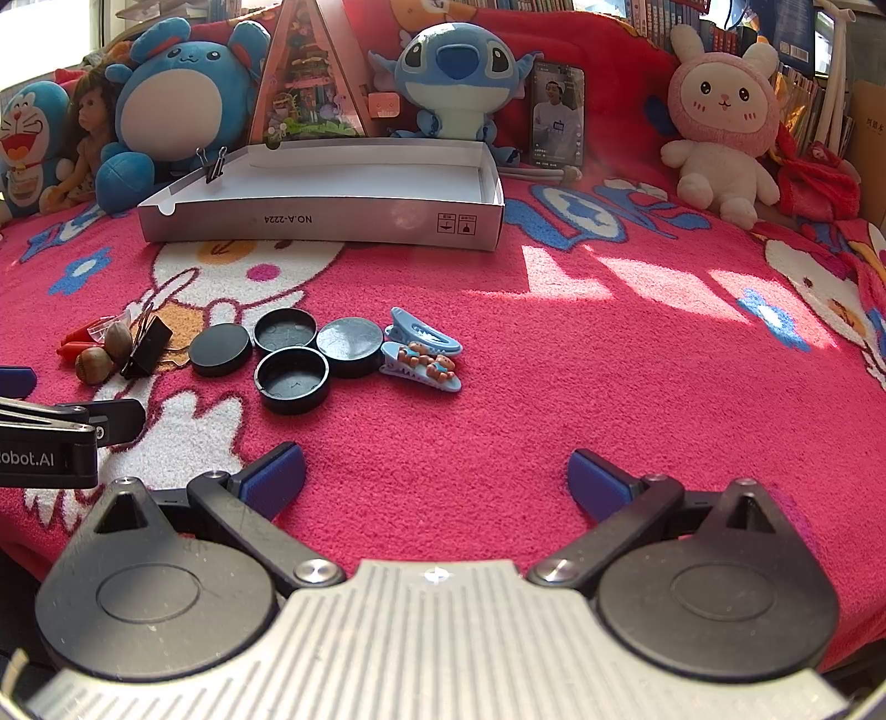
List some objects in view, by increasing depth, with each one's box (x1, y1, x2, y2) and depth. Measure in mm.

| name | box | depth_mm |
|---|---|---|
| black round cap | [254, 347, 329, 414] | 178 |
| black round cap | [188, 323, 252, 377] | 181 |
| black binder clip | [120, 312, 172, 380] | 181 |
| blue hair clip | [380, 341, 462, 393] | 182 |
| black round cap | [316, 317, 384, 378] | 190 |
| blue hair clip | [385, 307, 463, 357] | 196 |
| black round cap | [254, 308, 317, 353] | 203 |
| pink white rabbit plush | [661, 24, 780, 230] | 358 |
| Doraemon plush toy | [95, 18, 270, 213] | 364 |
| black binder clip | [197, 146, 228, 184] | 369 |
| Doraemon plush toy | [369, 23, 540, 165] | 385 |
| pink triangular toy house | [249, 0, 382, 145] | 416 |
| smartphone | [530, 60, 585, 168] | 464 |

